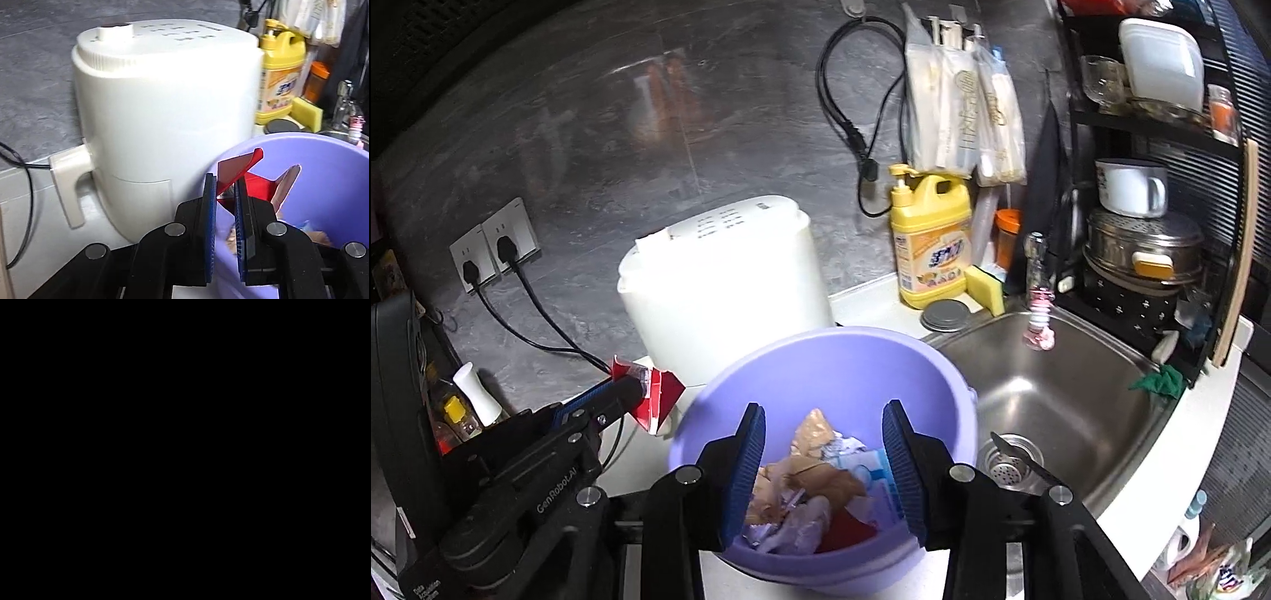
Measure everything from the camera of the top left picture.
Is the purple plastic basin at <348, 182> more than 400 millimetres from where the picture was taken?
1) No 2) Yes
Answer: 1
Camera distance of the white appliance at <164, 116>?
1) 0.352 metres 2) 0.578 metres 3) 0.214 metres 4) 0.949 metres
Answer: 3
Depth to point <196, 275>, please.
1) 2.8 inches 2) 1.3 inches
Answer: 1
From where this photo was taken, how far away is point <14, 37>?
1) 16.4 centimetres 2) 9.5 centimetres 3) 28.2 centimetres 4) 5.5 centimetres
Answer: 3
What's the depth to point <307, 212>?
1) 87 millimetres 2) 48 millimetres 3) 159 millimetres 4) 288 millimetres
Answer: 4
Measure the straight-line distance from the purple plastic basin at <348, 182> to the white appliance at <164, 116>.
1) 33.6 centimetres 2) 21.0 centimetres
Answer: 2
